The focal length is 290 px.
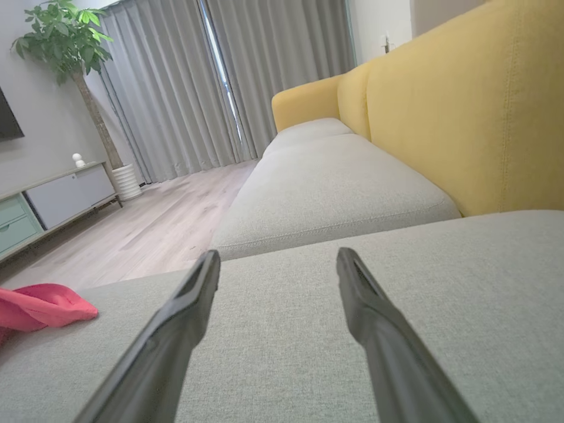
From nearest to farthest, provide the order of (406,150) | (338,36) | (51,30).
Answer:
1. (406,150)
2. (51,30)
3. (338,36)

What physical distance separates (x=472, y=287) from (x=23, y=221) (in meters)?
2.572

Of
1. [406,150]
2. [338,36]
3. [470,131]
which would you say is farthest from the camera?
[338,36]

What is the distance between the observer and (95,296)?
0.460 m

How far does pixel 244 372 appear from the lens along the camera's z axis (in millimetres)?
241

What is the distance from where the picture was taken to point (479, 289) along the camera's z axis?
277 mm

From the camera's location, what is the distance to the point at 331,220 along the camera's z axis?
2.013 feet

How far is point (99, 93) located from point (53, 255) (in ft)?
7.463

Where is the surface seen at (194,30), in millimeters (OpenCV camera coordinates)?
(-967, -2003, 3311)

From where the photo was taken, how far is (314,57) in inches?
130.39

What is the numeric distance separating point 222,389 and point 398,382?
215 mm

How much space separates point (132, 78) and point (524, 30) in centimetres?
396.7

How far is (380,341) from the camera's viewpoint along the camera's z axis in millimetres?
72

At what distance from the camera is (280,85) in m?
3.430

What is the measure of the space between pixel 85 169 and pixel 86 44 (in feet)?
3.933

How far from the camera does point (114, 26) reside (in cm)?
334.3

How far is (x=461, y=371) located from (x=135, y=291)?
0.435 m

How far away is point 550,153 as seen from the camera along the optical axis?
0.479 metres

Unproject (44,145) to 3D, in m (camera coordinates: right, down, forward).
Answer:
(-2.155, -0.604, 2.581)

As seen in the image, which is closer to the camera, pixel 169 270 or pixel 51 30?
pixel 169 270

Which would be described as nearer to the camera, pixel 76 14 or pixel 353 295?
pixel 353 295

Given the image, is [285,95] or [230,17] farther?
[230,17]

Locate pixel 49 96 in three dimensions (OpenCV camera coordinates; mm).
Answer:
(-2236, -1112, 2750)
